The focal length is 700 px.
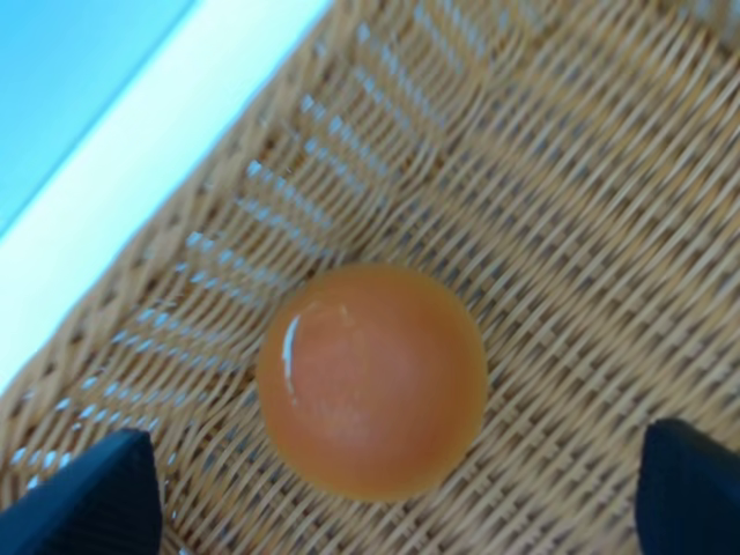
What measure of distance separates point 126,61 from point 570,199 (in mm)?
169

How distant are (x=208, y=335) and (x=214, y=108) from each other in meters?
0.09

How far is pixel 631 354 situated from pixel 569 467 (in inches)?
1.47

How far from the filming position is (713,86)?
0.21 metres

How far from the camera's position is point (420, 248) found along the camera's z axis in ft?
0.72

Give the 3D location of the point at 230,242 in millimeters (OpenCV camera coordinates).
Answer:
(-38, -9, 195)

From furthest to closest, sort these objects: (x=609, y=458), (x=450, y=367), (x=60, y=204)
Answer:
(x=60, y=204), (x=609, y=458), (x=450, y=367)

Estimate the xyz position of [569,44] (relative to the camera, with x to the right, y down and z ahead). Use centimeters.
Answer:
(6.1, -7.0, 21.5)

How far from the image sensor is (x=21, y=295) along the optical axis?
26.4 cm

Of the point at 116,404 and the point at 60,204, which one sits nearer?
the point at 116,404

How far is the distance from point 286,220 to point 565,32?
4.02 inches

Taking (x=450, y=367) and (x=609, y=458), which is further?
(x=609, y=458)

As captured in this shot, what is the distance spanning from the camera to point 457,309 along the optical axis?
190 millimetres

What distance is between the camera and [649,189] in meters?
0.21

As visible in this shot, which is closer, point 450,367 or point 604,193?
point 450,367

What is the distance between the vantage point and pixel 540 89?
0.707 feet

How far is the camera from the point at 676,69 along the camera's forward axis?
209mm

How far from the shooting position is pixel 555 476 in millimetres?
207

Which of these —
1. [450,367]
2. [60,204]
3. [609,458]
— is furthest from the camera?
[60,204]

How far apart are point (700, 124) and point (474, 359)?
9.7 centimetres

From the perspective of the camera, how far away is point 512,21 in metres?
0.21

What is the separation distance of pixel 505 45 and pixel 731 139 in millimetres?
70

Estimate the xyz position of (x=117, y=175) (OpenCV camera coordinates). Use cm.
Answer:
(-9.3, -3.7, 26.1)
